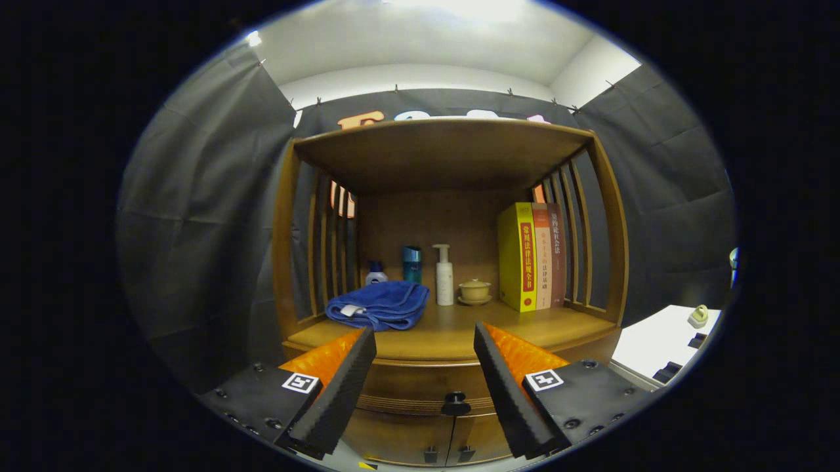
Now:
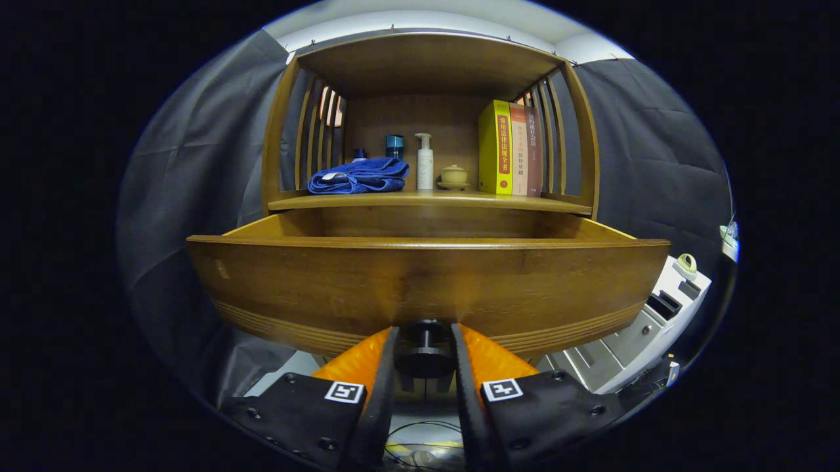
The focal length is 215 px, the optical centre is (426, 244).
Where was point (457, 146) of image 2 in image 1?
[476, 250]
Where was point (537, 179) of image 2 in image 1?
[560, 288]
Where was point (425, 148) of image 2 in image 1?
[444, 261]
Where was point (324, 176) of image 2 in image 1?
[343, 308]
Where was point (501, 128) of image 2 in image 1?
[524, 239]
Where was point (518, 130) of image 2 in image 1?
[542, 238]
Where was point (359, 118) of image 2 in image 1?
[372, 219]
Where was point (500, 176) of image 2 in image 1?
[524, 293]
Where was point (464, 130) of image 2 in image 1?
[483, 232]
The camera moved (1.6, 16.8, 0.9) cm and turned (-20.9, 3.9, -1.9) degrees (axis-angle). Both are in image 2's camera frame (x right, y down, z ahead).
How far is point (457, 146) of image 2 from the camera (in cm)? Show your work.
Match in image 1: (476, 250)
Lens distortion: too large to triangulate
Depth by eye ≈ 69.1 cm
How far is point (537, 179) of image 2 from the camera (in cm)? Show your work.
Match in image 1: (560, 288)
Lens distortion: too large to triangulate
Depth by eye ≈ 51.8 cm
